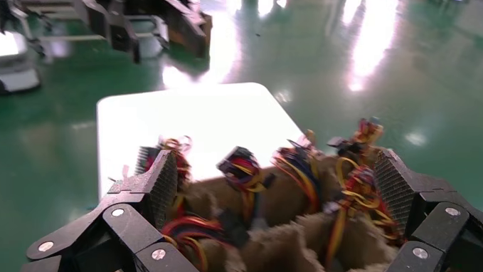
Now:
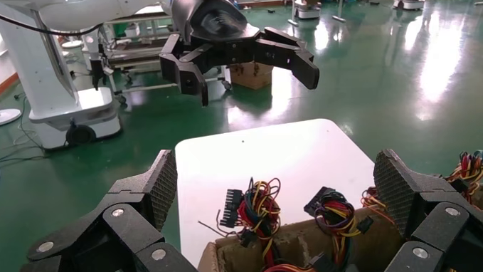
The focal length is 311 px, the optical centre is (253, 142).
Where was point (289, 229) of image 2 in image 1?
[199, 185]
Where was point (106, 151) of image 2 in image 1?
[20, 107]
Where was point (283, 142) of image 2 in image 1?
[214, 103]
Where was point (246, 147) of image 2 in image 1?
[175, 107]
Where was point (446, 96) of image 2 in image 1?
[375, 70]
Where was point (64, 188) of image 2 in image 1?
out of view
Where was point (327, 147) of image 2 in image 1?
[257, 110]
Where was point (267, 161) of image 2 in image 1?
[196, 123]
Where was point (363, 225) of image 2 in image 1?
[267, 181]
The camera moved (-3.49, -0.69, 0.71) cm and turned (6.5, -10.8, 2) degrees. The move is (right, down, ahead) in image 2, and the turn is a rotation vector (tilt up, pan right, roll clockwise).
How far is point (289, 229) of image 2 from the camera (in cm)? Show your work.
Match in image 1: (199, 185)
Lens distortion: small
Corrected for the turn = (199, 185) rotated by (-6.5, 10.8, -2) degrees = (260, 222)
Parallax in x = 260 - 289 = -29 px
Pixels from centre = 260 - 253 = 7 px
Depth = (focal length · move right - pixels from centre · move ahead) / parallax = (311 · (-3.49) - 7 · 0.71) / (-29) = (-1085.39 - 4.97) / (-29) = -1090.36 / (-29) = 37.6 cm
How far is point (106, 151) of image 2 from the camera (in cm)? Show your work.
Match in image 1: (20, 107)
Lens distortion: small
Corrected for the turn = (20, 107) rotated by (-6.5, 10.8, -2) degrees = (101, 151)
Parallax in x = 101 - 106 = -5 px, too small to triangulate
Estimated depth ≈ 187.5 cm
